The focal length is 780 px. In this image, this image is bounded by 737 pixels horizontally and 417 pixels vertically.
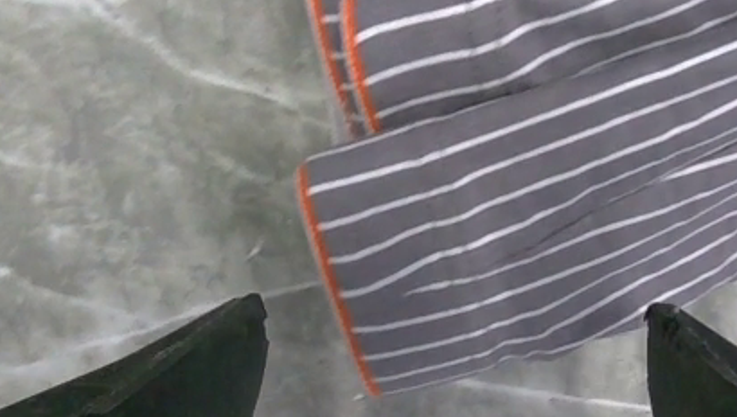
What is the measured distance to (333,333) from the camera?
0.591ft

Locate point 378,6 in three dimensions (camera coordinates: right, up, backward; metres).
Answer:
(0.002, 0.032, -0.127)

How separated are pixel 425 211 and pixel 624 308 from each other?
0.052 meters

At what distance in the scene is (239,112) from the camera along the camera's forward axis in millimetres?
158

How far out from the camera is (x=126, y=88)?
6.10 inches

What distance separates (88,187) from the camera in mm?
162

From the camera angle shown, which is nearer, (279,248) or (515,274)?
(515,274)

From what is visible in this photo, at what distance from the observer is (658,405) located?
5.18 inches

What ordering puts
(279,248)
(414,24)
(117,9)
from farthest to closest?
(279,248)
(117,9)
(414,24)

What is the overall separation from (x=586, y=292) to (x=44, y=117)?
0.108 meters

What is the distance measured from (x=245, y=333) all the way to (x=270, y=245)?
0.102ft

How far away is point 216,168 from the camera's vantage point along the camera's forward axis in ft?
0.533

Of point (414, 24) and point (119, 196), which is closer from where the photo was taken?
point (414, 24)

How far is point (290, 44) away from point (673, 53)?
0.235 ft

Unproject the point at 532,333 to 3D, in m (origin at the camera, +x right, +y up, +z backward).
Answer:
(0.032, -0.024, -0.148)

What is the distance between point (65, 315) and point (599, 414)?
0.424 feet

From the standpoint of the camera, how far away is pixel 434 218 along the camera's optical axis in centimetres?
13.3

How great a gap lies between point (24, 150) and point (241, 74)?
0.142 feet

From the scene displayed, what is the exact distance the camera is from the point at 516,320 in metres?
0.146

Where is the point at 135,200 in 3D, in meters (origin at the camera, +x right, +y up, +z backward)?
(-0.046, 0.002, -0.164)

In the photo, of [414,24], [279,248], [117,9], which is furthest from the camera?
[279,248]

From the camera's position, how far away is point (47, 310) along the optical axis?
0.562ft

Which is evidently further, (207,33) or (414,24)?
(207,33)
